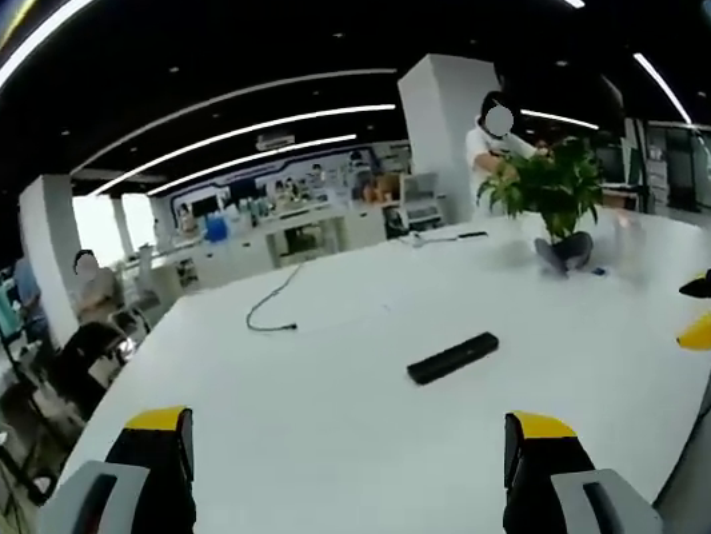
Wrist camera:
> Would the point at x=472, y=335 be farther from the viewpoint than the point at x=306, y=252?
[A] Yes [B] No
B
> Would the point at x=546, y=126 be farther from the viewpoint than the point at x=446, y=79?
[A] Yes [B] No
A
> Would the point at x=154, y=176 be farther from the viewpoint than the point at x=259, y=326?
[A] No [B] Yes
B
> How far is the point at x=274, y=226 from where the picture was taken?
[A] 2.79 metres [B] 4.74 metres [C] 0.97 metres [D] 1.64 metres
A
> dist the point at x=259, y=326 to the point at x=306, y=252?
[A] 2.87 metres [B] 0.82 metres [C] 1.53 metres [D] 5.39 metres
A
